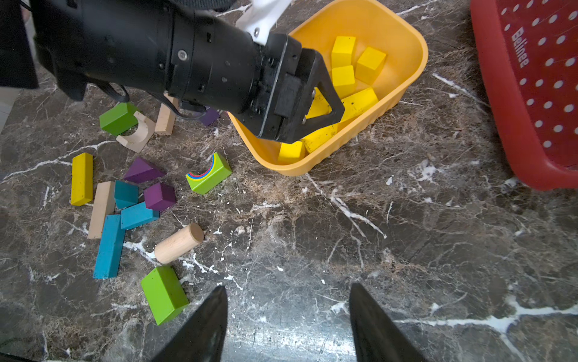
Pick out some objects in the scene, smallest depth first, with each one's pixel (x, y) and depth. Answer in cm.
- green block: [165, 295], 26.2 cm
- wooden cylinder: [183, 241], 27.7 cm
- yellow block: [371, 63], 28.5 cm
- yellow plastic bin: [373, 24], 28.7 cm
- green block: [219, 169], 29.7 cm
- yellow block: [342, 51], 30.1 cm
- purple block: [160, 196], 30.4 cm
- blue block: [108, 258], 31.2 cm
- blue block: [133, 217], 32.2 cm
- purple block: [141, 170], 32.5 cm
- blue block: [126, 195], 32.8 cm
- natural wooden block: [104, 204], 34.1 cm
- yellow block: [82, 186], 36.2 cm
- natural wooden block: [136, 141], 36.4 cm
- natural wooden block: [166, 119], 36.4 cm
- green block: [119, 119], 37.1 cm

